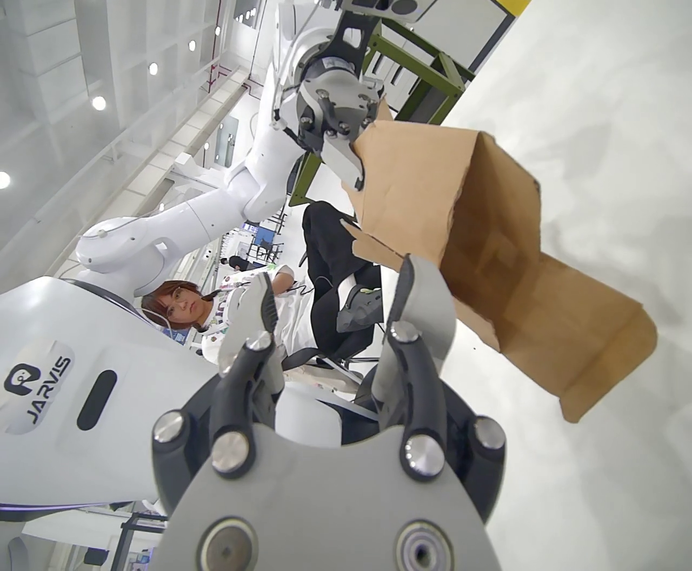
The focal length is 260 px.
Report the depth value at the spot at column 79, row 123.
around 3.45 m
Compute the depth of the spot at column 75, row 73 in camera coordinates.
around 3.10 m
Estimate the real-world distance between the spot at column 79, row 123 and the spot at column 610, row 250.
around 5.65 m
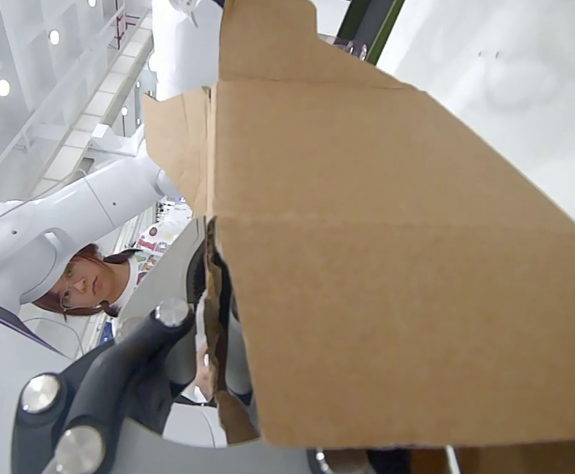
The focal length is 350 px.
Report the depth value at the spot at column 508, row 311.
around 0.07 m
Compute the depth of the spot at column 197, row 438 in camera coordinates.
around 0.42 m
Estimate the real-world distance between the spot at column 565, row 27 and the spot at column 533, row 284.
around 0.25 m
